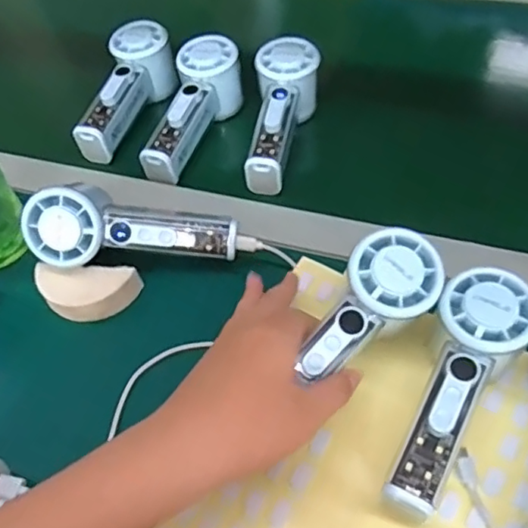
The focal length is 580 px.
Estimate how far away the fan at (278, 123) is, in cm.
53.1
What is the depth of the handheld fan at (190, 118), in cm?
54.9
